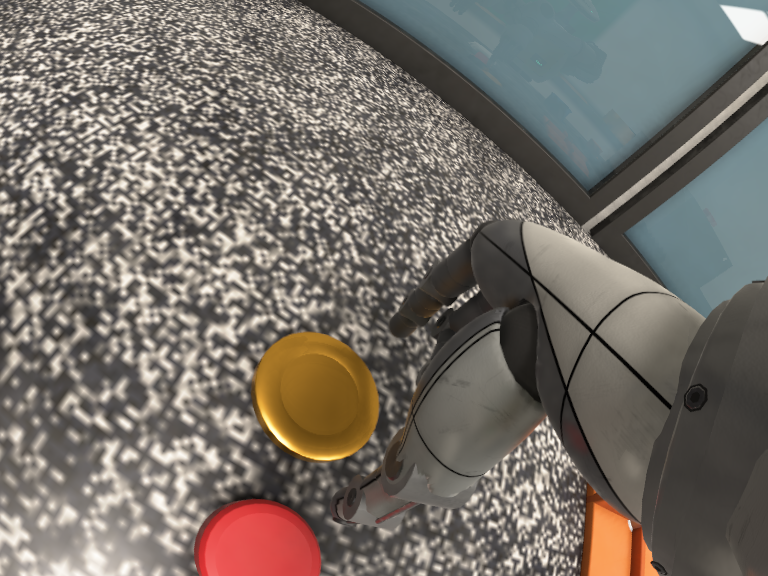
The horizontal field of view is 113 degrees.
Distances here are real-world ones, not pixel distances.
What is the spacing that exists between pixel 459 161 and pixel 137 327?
40.5 cm

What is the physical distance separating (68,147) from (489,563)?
367 millimetres

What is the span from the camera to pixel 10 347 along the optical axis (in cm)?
11.5

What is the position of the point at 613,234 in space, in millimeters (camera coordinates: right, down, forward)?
(414, -97, 615)

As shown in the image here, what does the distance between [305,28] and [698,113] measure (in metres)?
0.605

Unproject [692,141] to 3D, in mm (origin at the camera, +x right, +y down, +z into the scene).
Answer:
(516, -245, 476)

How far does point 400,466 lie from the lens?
0.101 metres

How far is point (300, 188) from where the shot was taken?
272mm

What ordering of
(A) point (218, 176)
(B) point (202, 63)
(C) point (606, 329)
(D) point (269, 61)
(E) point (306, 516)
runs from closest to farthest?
(C) point (606, 329), (E) point (306, 516), (A) point (218, 176), (B) point (202, 63), (D) point (269, 61)

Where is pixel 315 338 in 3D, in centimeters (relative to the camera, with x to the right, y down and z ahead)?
(-3.7, 2.7, 20.5)

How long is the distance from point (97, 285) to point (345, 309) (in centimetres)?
14.4

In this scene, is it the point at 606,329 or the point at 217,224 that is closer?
the point at 606,329

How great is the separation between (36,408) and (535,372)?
0.185m

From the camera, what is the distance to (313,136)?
316 mm

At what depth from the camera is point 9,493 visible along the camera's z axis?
0.087 m

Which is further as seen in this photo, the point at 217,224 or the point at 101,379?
the point at 217,224

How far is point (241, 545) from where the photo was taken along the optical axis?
0.120 m

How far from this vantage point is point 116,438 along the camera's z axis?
12.9cm

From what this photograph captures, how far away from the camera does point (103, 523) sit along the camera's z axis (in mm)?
107

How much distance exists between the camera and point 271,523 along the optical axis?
0.131 metres

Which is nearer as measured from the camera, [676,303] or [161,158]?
[676,303]

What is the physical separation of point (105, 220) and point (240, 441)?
0.138 m

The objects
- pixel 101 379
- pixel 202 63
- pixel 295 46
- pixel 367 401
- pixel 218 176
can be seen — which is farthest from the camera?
pixel 295 46
